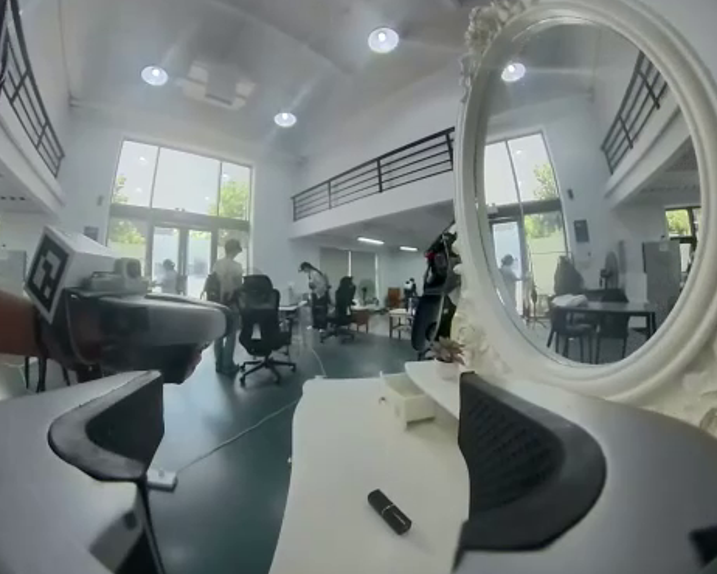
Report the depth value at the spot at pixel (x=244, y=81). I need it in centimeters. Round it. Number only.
313
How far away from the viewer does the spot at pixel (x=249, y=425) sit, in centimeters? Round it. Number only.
153
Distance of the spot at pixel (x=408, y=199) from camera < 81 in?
Nope.
